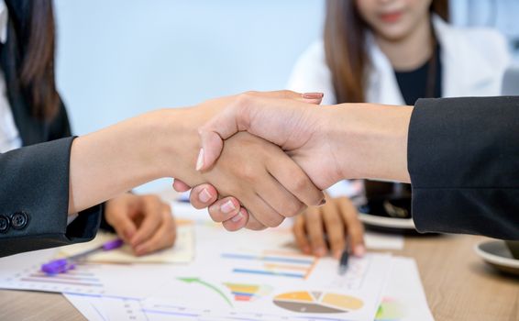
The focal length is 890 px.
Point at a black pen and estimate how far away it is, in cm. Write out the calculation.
Location: (344, 260)
Opposite edges: (341, 274), (347, 241)
Size in pixels = √((347 − 341)² + (274 − 241)²) = 34 px
Actual size ≈ 4.5 cm
Depth = focal length × actual size ÷ size in pixels = 890 × 4.5 ÷ 34 = 117.8 cm
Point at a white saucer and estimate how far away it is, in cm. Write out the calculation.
Location: (387, 222)
Opposite edges: (358, 217), (415, 228)
Size in pixels = √((415 − 358)² + (228 − 217)²) = 58 px
Actual size ≈ 8.8 cm
Depth = focal length × actual size ÷ size in pixels = 890 × 8.8 ÷ 58 = 135.0 cm
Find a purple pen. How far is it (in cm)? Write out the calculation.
Location: (74, 258)
Opposite edges: (42, 271), (122, 240)
Size in pixels = √((122 − 42)² + (271 − 240)²) = 86 px
Actual size ≈ 11.2 cm
Depth = focal length × actual size ÷ size in pixels = 890 × 11.2 ÷ 86 = 115.9 cm
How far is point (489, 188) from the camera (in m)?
0.976
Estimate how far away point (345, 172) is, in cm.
114.8
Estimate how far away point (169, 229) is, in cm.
128.5
